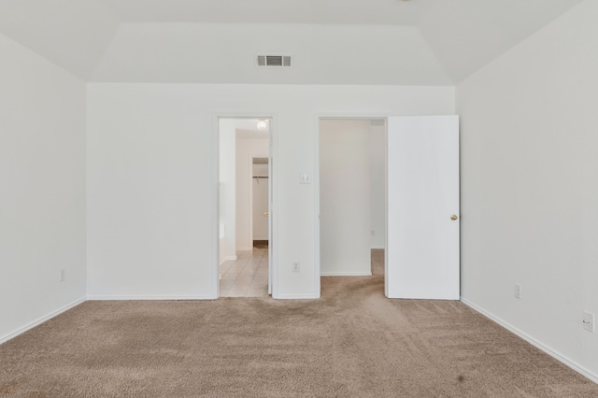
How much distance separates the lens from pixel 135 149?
320 centimetres

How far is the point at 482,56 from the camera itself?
8.81 ft

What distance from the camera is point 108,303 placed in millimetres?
3109

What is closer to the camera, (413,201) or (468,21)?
(468,21)

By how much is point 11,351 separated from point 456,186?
413 centimetres

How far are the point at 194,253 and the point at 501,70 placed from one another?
350 cm

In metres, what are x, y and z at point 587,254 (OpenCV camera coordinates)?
(1.85, 0.36, 1.86)

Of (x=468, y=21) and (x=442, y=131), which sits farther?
(x=442, y=131)

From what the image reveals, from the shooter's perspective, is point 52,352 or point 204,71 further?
point 204,71

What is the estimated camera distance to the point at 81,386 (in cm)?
175

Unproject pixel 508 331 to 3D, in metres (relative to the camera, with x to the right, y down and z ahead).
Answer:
(1.78, 1.12, 2.46)

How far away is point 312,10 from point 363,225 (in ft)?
9.21

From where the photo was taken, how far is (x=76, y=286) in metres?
3.05

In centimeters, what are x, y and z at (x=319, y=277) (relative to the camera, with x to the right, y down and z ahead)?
(23, 88, 328)

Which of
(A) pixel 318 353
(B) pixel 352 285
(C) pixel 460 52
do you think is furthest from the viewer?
(B) pixel 352 285

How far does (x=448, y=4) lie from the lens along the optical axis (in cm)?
239

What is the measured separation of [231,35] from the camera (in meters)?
2.80

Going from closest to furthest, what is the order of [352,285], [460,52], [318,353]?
[318,353] < [460,52] < [352,285]

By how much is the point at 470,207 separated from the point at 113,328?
3583 millimetres

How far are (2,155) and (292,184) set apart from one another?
2.48 meters

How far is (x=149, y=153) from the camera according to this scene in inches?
126

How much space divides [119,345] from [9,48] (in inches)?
98.8

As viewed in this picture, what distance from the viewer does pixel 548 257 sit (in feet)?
7.00
